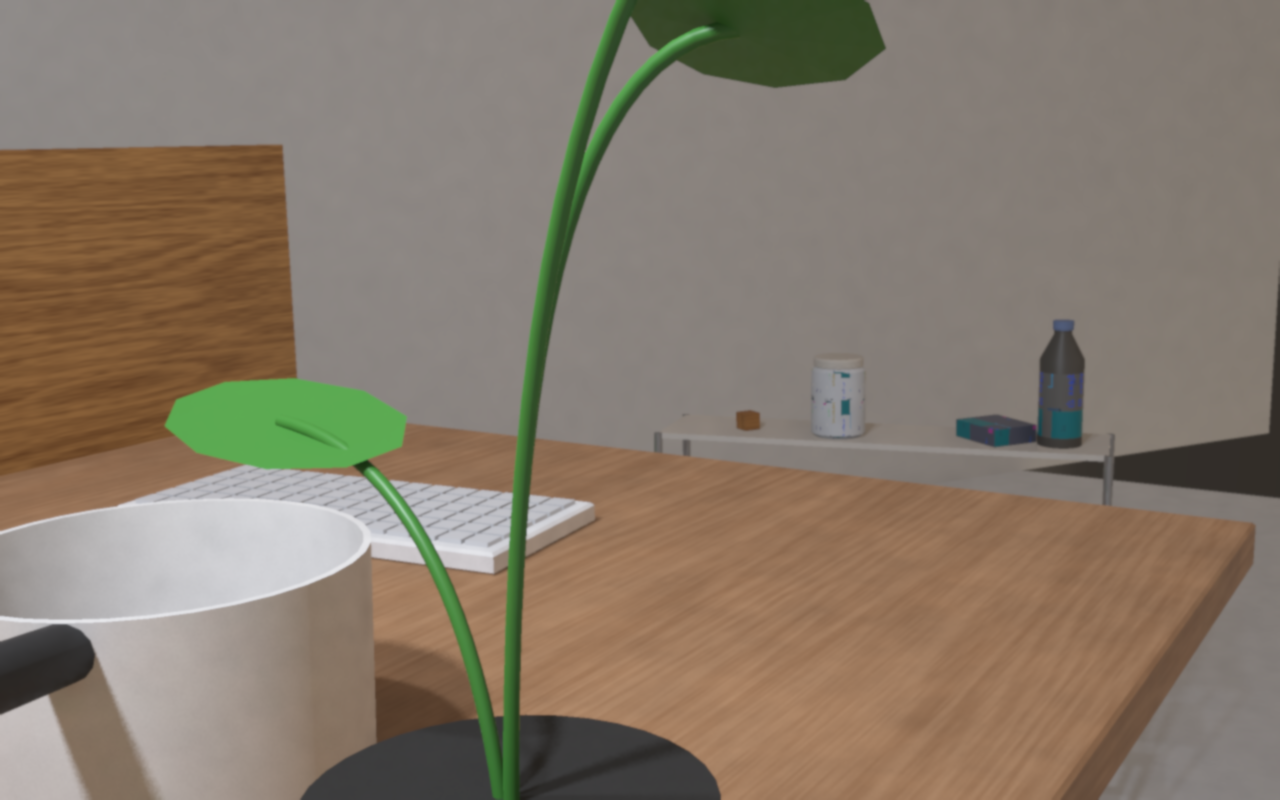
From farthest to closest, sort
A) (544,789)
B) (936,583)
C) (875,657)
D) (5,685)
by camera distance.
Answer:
(936,583) > (875,657) > (5,685) > (544,789)

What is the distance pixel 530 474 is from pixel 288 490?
2.299 ft

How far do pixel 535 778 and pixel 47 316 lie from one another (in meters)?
0.922

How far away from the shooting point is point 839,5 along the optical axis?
0.261 metres

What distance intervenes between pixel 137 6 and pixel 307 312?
0.847m

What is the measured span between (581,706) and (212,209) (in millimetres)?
793

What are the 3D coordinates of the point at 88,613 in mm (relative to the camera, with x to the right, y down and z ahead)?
(-247, 96, 638)

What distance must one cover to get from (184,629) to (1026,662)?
0.402 metres

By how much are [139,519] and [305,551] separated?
7.7cm

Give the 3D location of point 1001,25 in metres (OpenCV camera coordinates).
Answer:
(1.159, -1.201, 4.570)

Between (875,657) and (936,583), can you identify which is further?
(936,583)

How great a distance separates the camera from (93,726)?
1.628 feet

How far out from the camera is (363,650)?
0.568 m

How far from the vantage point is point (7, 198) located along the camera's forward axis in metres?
1.113

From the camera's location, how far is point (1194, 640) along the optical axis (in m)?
0.776

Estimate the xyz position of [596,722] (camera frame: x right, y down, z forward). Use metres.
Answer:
(-0.012, 0.090, 0.398)

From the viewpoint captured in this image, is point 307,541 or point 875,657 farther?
point 875,657

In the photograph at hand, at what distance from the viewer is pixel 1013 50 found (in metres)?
4.607

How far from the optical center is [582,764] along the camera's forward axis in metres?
0.372

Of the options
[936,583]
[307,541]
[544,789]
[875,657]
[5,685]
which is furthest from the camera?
[936,583]

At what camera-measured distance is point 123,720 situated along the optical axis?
49.7 cm

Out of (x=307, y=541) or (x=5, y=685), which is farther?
(x=307, y=541)

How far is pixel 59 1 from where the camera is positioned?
10.984 feet
